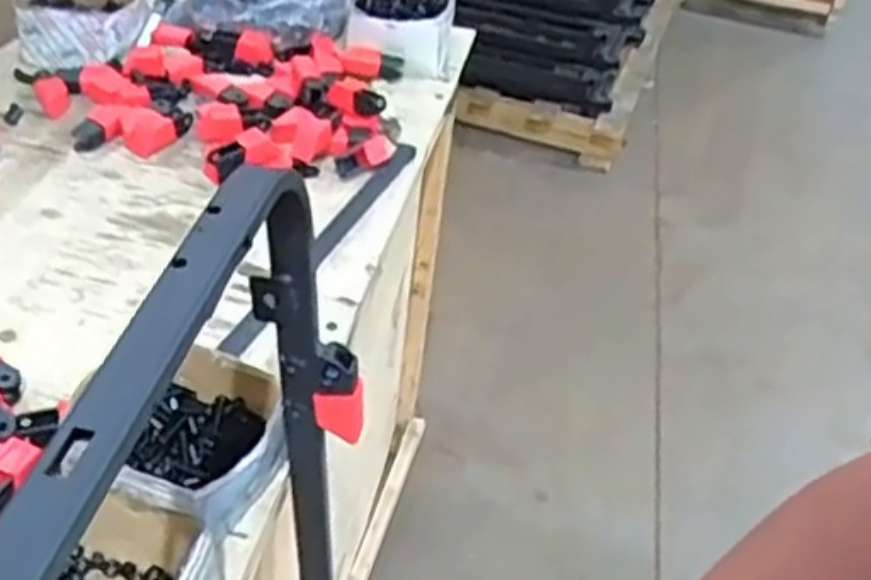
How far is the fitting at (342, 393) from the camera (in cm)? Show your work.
Opposite edges: (339, 343), (339, 441)
Real size ~ 7.6 cm
Size in pixels = 441 - 343 = 98 px
Focal length ~ 990 px
Distance from the camera = focal length * real size / size in pixels = 990 * 7.6 / 98 = 76.8 cm
